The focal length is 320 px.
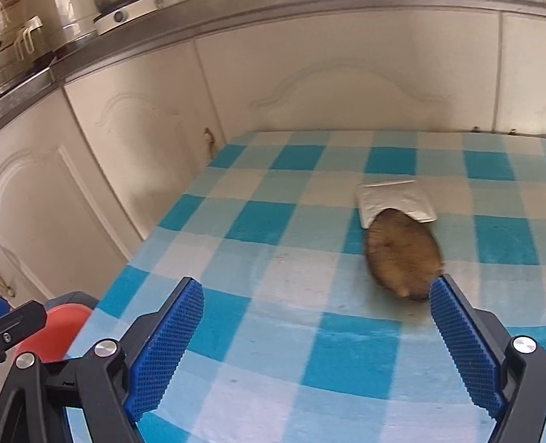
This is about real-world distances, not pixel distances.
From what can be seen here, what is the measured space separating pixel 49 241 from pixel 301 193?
63.2 cm

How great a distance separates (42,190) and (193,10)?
1.728 ft

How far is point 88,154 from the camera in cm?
69.4

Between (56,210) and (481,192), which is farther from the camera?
(56,210)

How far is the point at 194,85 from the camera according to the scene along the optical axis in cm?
45.6

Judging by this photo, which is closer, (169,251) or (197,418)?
(197,418)

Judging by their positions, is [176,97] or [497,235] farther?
[176,97]

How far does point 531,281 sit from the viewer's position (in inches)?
7.12

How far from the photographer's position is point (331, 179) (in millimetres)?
334

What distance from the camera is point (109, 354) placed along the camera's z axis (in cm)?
7.2

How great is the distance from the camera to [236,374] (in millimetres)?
199

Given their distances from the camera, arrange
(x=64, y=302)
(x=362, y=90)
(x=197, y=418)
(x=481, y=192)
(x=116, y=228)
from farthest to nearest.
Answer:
1. (x=116, y=228)
2. (x=64, y=302)
3. (x=362, y=90)
4. (x=481, y=192)
5. (x=197, y=418)

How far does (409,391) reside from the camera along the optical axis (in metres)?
0.160

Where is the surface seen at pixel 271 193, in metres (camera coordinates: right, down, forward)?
(-0.002, -0.030, 0.340)

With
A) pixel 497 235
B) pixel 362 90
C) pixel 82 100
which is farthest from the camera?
pixel 82 100

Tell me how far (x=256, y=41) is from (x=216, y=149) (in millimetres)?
207

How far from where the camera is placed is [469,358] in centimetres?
7.2

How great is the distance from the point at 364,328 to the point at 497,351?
0.144 meters

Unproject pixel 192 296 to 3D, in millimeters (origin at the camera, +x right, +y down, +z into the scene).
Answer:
(-29, 27, 110)

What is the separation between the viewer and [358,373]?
179 mm

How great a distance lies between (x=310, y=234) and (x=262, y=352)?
115mm

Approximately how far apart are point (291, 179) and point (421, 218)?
15.2cm

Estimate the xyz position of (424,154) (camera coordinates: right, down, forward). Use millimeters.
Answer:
(169, -74, 327)
